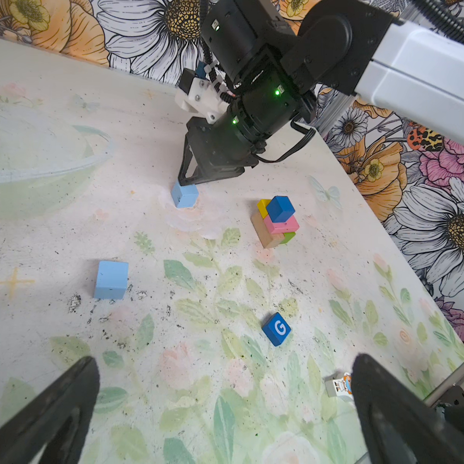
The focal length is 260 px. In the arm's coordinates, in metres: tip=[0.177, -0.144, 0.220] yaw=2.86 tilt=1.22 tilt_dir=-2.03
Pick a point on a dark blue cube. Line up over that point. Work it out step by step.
Dark blue cube: at (276, 329)
Going straight down, the gripper lands at: (121, 430)
Error right in the image ≈ 0.173 m
Error up in the image ≈ 0.106 m
Image right, in the arm's axes = (cos(yaw), sin(yaw)) = (cos(2.86), sin(2.86)) = (-0.961, 0.278)
Image up, in the arm's axes = (-sin(yaw), cos(yaw)) = (-0.278, -0.961)
Move = error right * image right + error up * image up = 0.173 * (-0.961, 0.278) + 0.106 * (-0.278, -0.961) = (-0.196, -0.054) m
Target = tip + move = (0.177, -0.144) + (-0.196, -0.054) = (-0.019, -0.198) m
Length of the move = sqrt((-0.196)^2 + (-0.054)^2) = 0.203 m
Already lined up (within 0.02 m)? 0.203 >= 0.02, so no
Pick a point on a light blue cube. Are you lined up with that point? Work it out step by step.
Light blue cube: at (111, 285)
Going straight down, the gripper lands at: (121, 430)
Error right in the image ≈ -0.043 m
Error up in the image ≈ 0.110 m
Image right, in the arm's axes = (cos(yaw), sin(yaw)) = (cos(2.86), sin(2.86)) = (-0.961, 0.278)
Image up, in the arm's axes = (-sin(yaw), cos(yaw)) = (-0.278, -0.961)
Move = error right * image right + error up * image up = -0.043 * (-0.961, 0.278) + 0.110 * (-0.278, -0.961) = (0.011, -0.118) m
Target = tip + move = (0.177, -0.144) + (0.011, -0.118) = (0.188, -0.262) m
Length of the move = sqrt(0.011^2 + (-0.118)^2) = 0.119 m
Lined up (within 0.02 m)? 0.119 >= 0.02, so no
